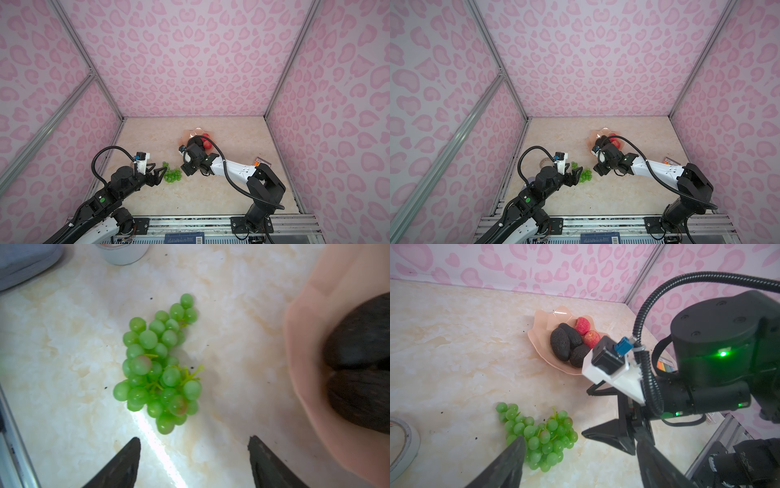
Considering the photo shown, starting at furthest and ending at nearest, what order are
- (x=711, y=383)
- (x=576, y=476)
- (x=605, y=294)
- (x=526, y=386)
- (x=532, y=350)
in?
(x=605, y=294) → (x=532, y=350) → (x=526, y=386) → (x=576, y=476) → (x=711, y=383)

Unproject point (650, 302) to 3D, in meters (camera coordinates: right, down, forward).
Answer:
(0.071, -0.060, 0.138)

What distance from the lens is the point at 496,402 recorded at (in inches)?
11.09

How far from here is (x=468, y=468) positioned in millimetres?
216

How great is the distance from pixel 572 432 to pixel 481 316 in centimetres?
39.1

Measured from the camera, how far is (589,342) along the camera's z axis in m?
0.416

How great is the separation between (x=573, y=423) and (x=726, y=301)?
0.986 feet

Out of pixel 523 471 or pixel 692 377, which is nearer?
pixel 692 377

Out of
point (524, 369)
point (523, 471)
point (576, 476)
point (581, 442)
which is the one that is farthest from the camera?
point (524, 369)

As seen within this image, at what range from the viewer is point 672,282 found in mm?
140

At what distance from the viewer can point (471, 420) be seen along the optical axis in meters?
0.251

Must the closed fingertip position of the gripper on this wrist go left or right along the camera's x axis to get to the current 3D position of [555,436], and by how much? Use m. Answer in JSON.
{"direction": "left", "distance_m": 0.046}

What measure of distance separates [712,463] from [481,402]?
59.1 centimetres

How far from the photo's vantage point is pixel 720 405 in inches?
5.91

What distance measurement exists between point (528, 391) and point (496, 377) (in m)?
0.075

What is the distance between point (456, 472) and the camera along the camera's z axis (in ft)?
0.683

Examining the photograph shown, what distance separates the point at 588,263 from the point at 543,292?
23.0 cm

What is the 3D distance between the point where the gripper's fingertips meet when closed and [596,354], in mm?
85

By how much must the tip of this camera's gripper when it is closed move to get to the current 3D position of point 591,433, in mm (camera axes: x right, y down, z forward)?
(16, 43, 108)

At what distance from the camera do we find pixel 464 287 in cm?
43.1

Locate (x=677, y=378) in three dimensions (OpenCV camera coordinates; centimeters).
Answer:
(12.2, 1.5, 17.3)

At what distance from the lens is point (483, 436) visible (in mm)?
245

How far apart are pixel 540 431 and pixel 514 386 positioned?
131 millimetres

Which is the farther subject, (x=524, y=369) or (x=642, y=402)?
(x=524, y=369)

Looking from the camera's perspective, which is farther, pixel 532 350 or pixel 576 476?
pixel 532 350

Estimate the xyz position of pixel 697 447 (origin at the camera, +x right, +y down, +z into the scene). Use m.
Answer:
(0.350, 0.227, 0.408)

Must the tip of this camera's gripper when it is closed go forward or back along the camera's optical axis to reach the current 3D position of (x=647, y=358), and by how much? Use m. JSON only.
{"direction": "forward", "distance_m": 0.047}
